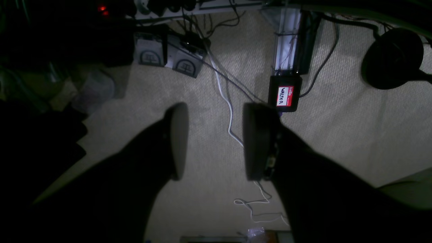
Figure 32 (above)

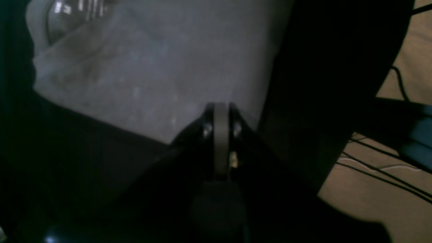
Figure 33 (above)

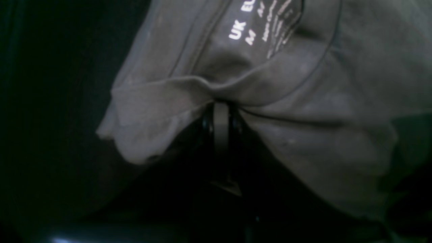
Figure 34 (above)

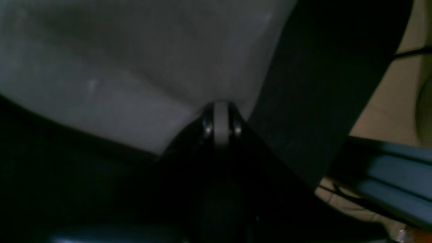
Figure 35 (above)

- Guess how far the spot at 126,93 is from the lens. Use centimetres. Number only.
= 10.0
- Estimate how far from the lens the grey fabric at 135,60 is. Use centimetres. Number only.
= 9.9
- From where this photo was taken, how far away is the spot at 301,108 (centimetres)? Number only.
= 12.3
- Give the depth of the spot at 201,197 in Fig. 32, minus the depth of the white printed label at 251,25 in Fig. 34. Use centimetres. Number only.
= 99.4
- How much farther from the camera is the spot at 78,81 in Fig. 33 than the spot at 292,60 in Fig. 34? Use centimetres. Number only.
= 7.8
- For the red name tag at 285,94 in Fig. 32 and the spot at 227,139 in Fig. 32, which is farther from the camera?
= spot at 227,139 in Fig. 32
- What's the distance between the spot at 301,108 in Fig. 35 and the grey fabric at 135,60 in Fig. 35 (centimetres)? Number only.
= 10.6
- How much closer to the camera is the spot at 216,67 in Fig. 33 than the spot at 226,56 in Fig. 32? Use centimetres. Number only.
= 48.3
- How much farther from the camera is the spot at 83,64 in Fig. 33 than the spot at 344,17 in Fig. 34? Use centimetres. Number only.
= 7.6
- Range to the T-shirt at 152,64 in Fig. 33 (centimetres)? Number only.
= 16.4
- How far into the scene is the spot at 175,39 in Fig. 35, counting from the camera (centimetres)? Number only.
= 10.1
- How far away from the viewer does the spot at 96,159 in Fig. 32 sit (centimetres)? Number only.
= 96.3
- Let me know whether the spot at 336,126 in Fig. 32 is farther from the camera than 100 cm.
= No.
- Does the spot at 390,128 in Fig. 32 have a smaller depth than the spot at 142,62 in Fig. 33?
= No.
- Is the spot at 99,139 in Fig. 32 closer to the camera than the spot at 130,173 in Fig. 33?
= No.
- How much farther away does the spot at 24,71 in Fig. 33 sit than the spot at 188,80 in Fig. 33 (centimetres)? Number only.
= 2.7
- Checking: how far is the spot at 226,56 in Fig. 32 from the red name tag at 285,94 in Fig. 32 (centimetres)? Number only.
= 24.2
